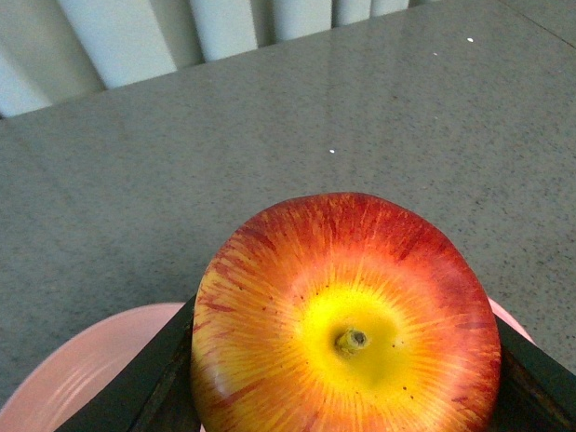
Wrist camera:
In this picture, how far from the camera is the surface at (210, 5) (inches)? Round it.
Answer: 17 inches
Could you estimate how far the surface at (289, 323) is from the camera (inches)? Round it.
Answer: 3 inches
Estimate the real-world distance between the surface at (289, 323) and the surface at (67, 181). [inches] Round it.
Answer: 15 inches
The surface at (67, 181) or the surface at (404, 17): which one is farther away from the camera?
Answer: the surface at (404, 17)
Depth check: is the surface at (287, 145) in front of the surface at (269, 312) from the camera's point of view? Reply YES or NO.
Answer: NO
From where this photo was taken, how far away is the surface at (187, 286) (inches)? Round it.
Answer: 11 inches
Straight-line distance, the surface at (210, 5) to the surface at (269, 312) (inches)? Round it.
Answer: 17 inches
